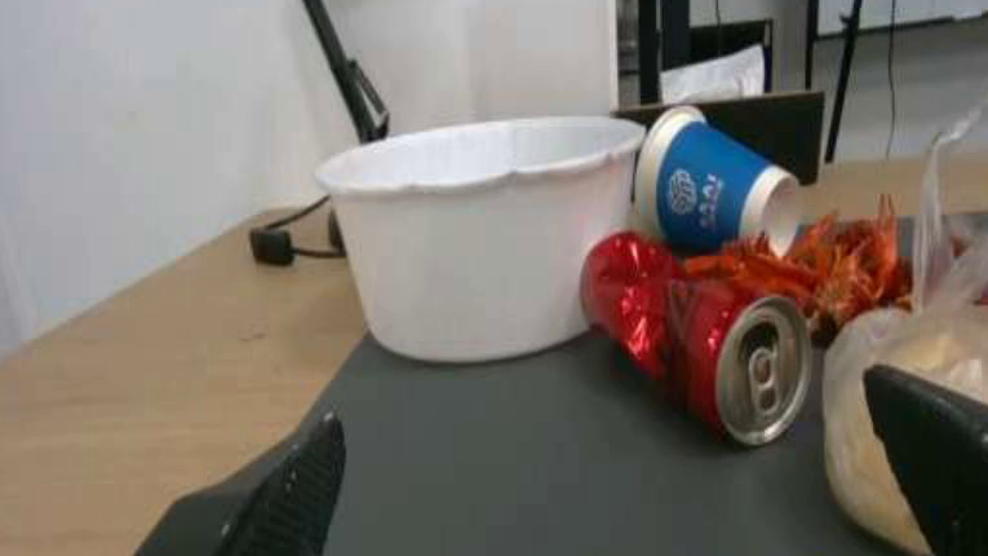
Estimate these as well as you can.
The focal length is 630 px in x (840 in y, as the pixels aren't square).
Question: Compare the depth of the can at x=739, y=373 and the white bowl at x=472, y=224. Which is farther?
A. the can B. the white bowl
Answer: B

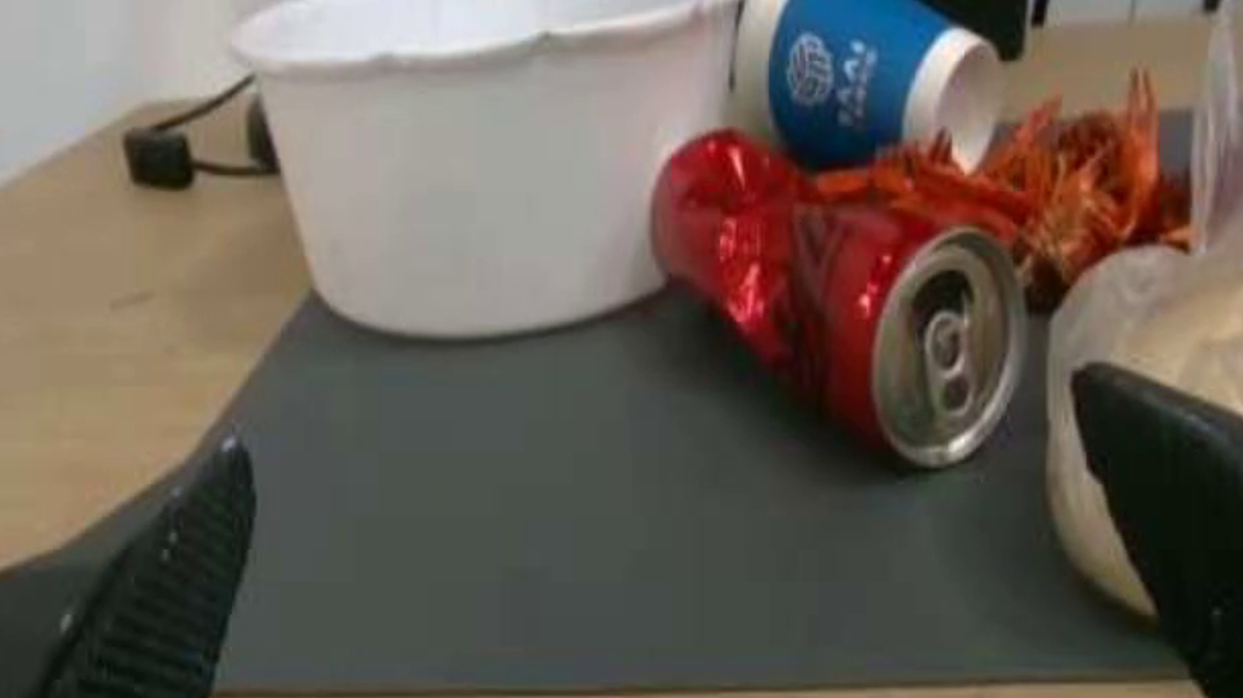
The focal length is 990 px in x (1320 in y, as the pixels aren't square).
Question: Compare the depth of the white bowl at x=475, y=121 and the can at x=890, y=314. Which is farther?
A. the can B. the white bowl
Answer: B

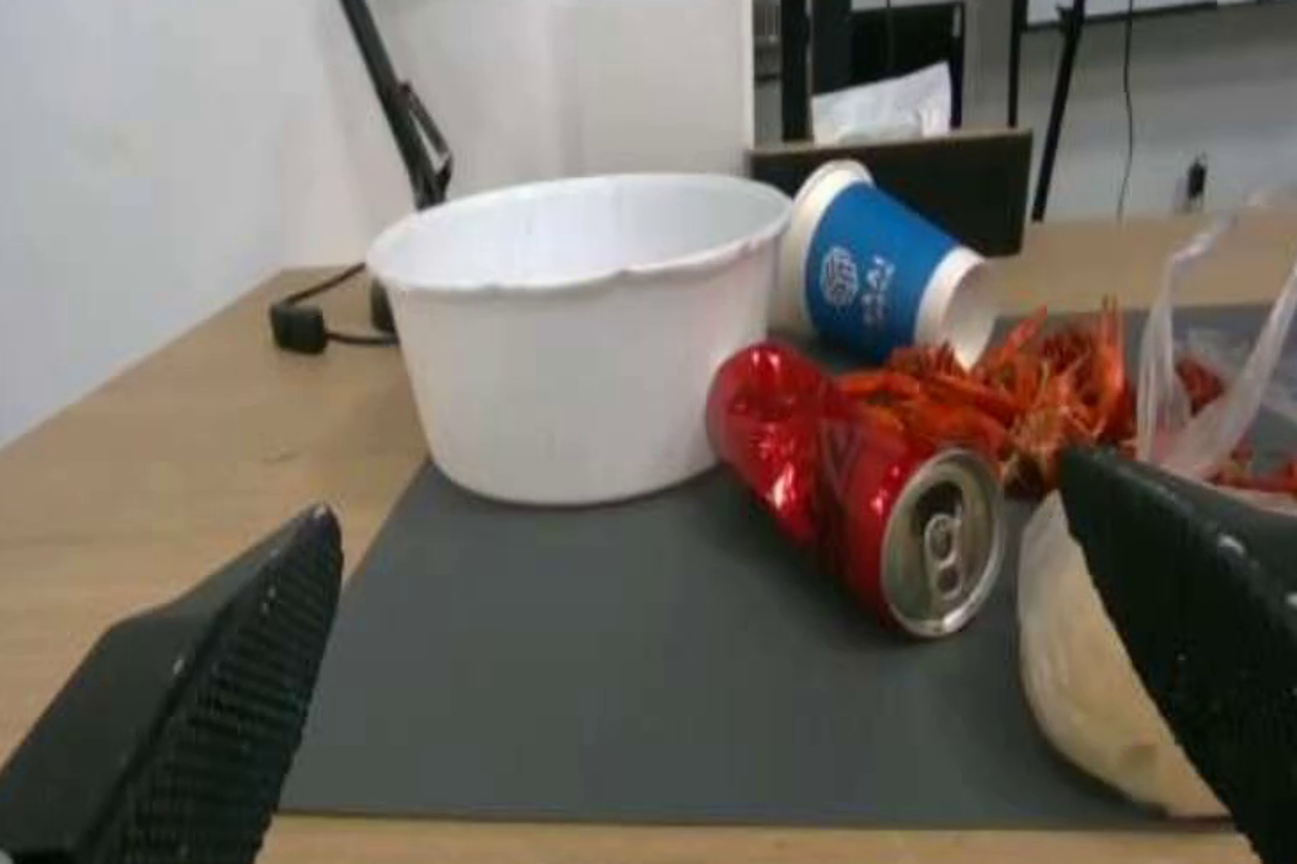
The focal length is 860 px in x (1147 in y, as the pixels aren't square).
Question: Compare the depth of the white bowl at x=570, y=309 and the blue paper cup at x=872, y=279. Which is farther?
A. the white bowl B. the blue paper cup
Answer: B

